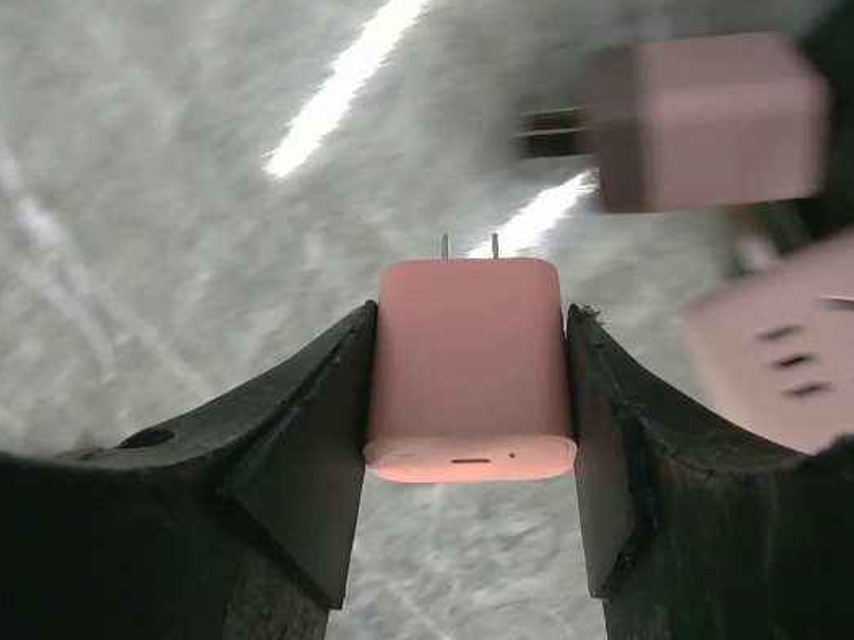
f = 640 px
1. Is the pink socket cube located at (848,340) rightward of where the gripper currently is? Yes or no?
Yes
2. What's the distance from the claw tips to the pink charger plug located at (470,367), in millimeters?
About 24 millimeters straight-line.
